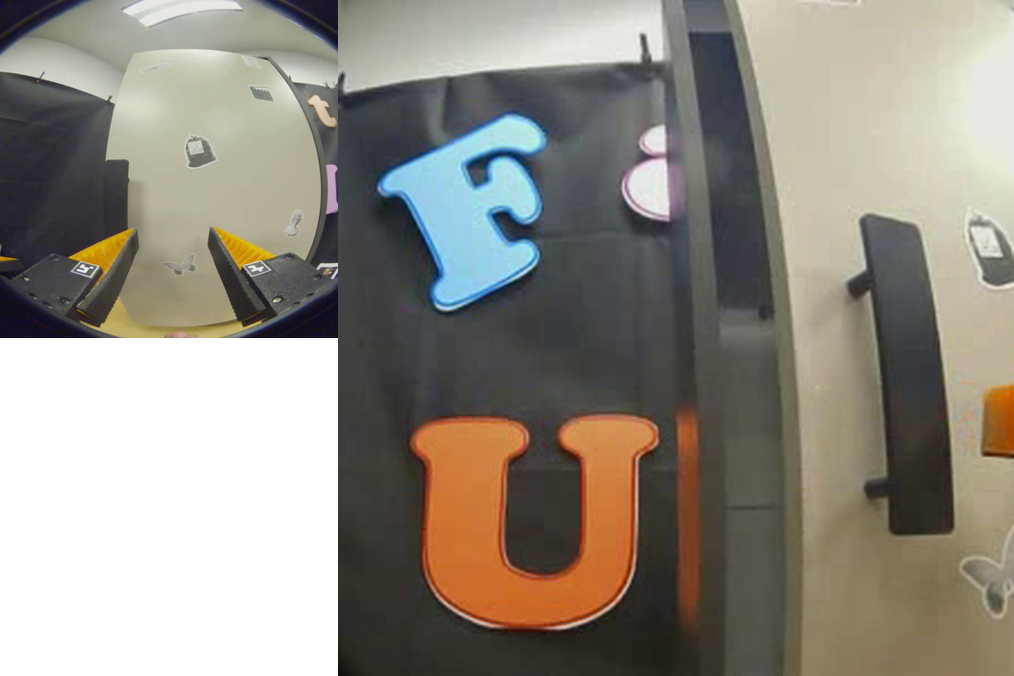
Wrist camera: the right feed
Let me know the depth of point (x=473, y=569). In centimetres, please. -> Approximately 76.7 cm.
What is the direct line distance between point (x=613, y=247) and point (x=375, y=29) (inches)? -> I get 52.3 in.
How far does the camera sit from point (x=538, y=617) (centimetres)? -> Point (x=538, y=617) sits about 74.3 cm away.
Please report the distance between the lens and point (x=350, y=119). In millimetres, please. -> I'd estimate 1053 mm.
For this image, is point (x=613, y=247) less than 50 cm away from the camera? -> No.
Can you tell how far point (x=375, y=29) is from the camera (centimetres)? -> It's 169.9 cm away.
